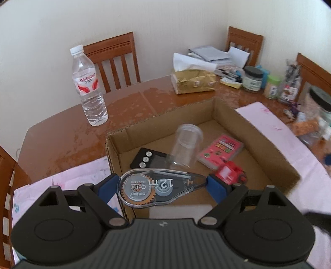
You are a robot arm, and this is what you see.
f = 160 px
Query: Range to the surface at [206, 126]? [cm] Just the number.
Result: 35.1
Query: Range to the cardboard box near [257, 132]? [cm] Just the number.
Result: 24.3
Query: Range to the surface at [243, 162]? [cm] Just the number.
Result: 26.4
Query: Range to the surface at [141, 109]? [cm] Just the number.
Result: 43.7
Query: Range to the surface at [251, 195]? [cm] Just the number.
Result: 8.1
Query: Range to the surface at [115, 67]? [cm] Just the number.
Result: 101.5
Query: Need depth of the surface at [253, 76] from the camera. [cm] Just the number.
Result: 43.1
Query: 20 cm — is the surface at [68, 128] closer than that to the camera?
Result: no
